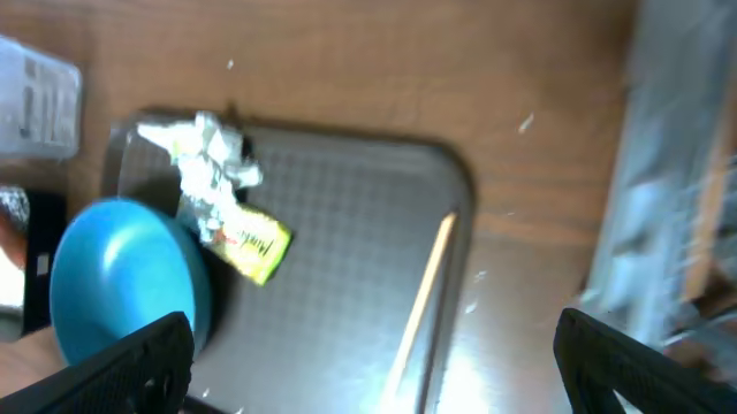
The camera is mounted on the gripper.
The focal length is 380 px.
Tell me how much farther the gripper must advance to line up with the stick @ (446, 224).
The stick @ (446, 224) is 19.8 centimeters ahead.

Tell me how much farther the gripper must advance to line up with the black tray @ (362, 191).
The black tray @ (362, 191) is 23.4 centimeters ahead.

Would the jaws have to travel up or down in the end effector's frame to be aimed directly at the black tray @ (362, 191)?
Move the gripper down.

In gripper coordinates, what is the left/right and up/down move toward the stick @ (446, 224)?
Move the gripper 6.4 centimeters right and 6.9 centimeters down.

